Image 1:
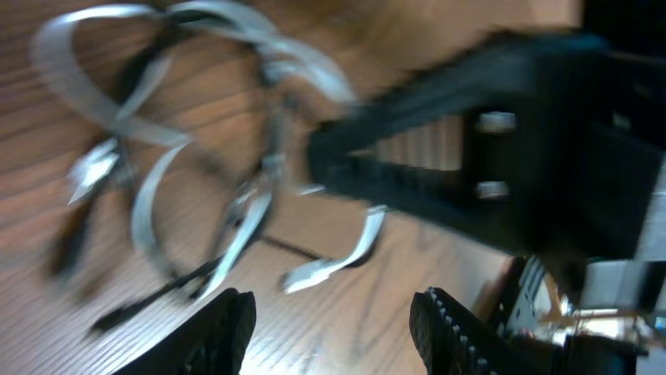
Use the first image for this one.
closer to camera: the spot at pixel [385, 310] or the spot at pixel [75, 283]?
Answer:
spot at pixel [75, 283]
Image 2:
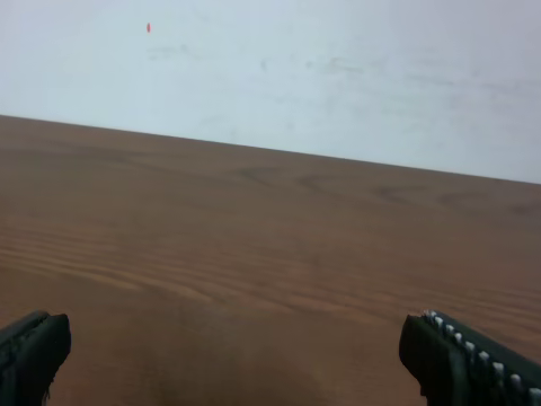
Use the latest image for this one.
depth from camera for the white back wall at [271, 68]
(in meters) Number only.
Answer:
0.559
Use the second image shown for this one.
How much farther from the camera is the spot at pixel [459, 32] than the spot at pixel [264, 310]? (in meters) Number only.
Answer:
0.211
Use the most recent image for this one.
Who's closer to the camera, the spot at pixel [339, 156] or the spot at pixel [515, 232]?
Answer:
spot at pixel [515, 232]
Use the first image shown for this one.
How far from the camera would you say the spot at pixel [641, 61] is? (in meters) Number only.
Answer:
0.078
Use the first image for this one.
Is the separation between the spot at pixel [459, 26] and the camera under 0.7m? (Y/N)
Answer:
Y
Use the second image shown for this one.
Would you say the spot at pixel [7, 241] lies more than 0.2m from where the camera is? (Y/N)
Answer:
Y
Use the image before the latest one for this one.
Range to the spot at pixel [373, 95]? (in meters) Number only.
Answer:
0.354
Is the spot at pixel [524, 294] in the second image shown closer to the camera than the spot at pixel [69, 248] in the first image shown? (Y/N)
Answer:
N
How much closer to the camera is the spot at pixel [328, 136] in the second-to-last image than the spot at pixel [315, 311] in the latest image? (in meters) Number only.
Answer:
0.216
